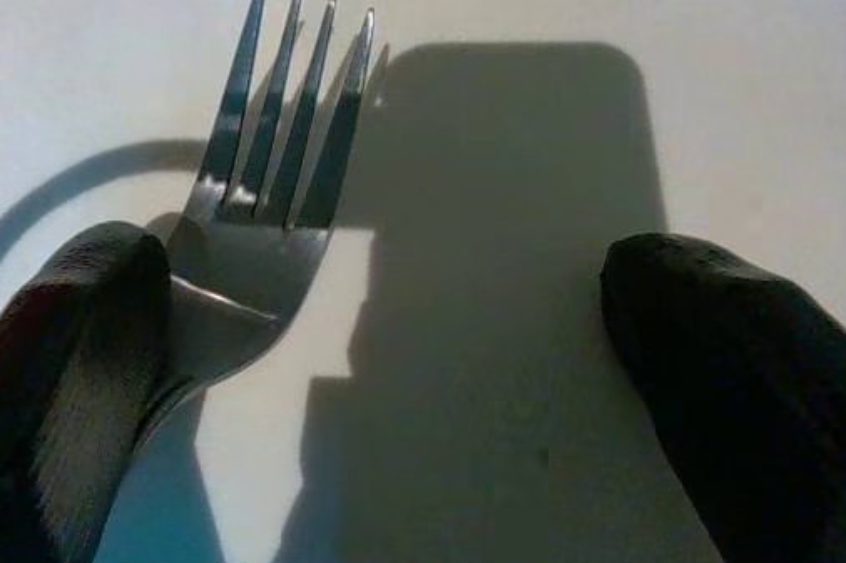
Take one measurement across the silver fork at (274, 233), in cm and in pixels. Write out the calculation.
Real span ≈ 2.6 cm
Endpoints: (188, 204), (325, 251)
Apparent span = √((325 - 188)² + (251 - 204)²) = 145 px
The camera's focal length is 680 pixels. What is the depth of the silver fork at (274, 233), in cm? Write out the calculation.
Depth = focal length × real span / apparent span = 680 × 2.6 / 145 = 12.2 cm
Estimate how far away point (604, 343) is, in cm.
10.4
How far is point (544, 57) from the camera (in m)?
0.130
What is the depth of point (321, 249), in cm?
11.3
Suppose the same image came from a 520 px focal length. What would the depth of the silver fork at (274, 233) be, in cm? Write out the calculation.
Depth = focal length × real span / apparent span = 520 × 2.6 / 145 = 9.3 cm
